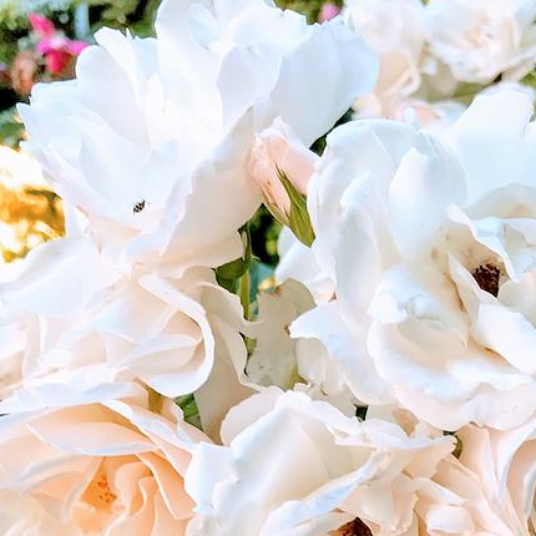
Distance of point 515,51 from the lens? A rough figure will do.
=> 24 inches
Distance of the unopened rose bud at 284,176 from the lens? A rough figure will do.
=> 13 inches
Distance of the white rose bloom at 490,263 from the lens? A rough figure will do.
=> 13 inches
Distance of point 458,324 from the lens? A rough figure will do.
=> 12 inches
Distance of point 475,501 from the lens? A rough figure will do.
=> 12 inches
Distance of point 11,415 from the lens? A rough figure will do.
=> 13 inches
